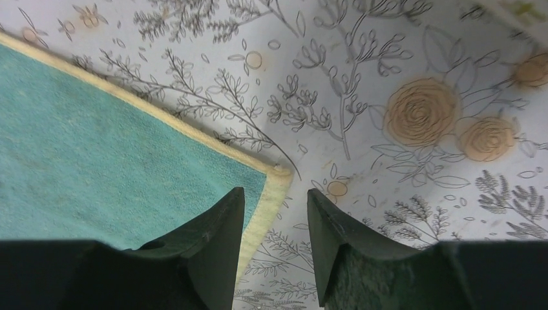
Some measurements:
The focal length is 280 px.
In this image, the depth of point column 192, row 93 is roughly 16.7 cm.
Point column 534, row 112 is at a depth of 14.8 cm.
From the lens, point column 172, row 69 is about 16.2 cm away.
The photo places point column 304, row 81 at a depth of 15.6 cm.
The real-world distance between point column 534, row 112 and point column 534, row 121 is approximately 0.6 cm.
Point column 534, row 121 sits 15.0 cm from the camera.
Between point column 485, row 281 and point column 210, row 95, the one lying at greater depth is point column 210, row 95.
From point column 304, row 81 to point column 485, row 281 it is 13.8 cm.
